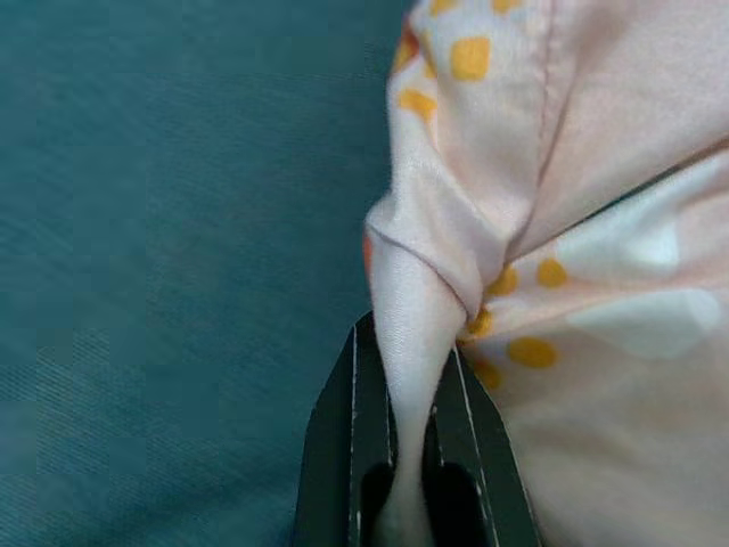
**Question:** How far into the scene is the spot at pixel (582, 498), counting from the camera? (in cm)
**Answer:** About 7.8 cm.

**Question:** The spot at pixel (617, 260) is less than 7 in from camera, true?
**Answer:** Yes.

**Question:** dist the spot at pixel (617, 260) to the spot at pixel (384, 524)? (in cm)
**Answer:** About 6.0 cm.

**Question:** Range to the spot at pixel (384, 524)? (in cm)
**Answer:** About 6.7 cm.

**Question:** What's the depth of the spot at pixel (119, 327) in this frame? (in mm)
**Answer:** About 116 mm.

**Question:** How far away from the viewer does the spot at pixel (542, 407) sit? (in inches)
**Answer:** About 3.3 in.

